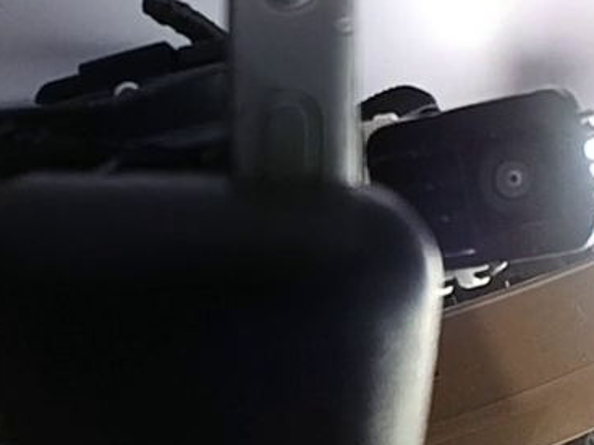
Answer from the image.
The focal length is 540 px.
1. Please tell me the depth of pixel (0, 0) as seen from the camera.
Depth: 0.49 metres.
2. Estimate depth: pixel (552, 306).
That's 2.78 metres.
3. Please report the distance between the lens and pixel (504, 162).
Around 0.11 metres.
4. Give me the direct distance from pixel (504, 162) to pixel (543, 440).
I get 3.27 metres.
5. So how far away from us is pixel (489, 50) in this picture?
0.61 metres, roughly.
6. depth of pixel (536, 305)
Estimated at 2.82 metres.
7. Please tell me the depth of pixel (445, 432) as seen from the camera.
It's roughly 2.49 metres from the lens.
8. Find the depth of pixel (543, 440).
2.77 metres from the camera.
